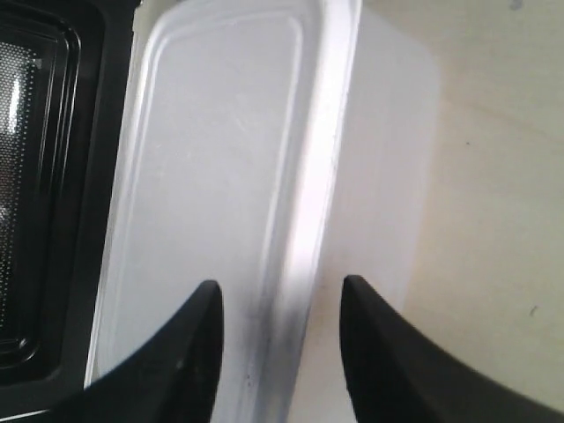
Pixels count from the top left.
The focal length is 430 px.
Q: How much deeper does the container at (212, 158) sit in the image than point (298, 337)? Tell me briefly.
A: Estimated 0.034 meters.
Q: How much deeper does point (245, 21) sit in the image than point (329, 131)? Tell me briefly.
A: Estimated 0.032 meters.
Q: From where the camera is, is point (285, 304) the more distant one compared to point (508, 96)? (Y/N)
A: N
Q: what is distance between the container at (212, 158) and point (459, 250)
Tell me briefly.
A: Best guess: 0.089 meters.
